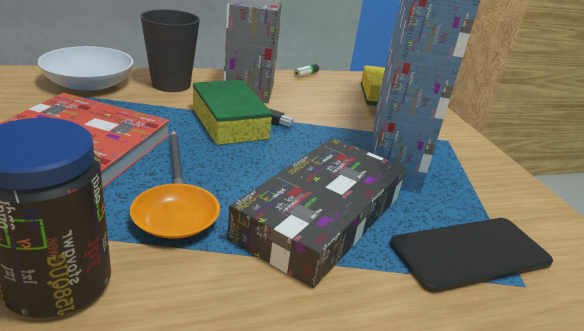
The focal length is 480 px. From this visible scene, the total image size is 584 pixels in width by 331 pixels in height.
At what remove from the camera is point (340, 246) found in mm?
400

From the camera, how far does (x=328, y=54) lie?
43.29 inches

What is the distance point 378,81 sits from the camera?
0.724 meters

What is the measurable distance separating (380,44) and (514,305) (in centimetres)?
152.3

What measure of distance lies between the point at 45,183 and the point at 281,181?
0.697ft

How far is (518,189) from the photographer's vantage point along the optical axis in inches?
21.92

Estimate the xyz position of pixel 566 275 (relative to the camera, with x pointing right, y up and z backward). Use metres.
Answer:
(0.250, -0.100, -0.434)

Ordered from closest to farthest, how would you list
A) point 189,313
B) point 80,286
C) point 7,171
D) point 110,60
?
point 7,171 → point 80,286 → point 189,313 → point 110,60

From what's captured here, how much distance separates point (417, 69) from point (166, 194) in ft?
0.878

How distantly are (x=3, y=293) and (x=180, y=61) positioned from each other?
0.406 meters

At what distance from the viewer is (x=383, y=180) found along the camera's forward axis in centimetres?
46.5

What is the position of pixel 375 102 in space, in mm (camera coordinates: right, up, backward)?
(126, 95, -720)

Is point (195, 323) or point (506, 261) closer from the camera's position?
point (195, 323)

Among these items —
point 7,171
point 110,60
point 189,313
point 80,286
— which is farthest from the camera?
point 110,60

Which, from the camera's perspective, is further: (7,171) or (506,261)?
(506,261)

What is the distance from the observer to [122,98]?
64.0 cm

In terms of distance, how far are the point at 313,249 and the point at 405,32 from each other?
0.222 meters

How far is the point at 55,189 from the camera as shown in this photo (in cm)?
28.2

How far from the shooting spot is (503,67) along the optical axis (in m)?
1.840

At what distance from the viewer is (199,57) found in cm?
102.2

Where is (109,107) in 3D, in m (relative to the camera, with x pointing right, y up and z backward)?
(-0.218, 0.069, -0.569)

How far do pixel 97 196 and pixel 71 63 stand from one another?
454 millimetres

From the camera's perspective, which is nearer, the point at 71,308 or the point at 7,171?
the point at 7,171
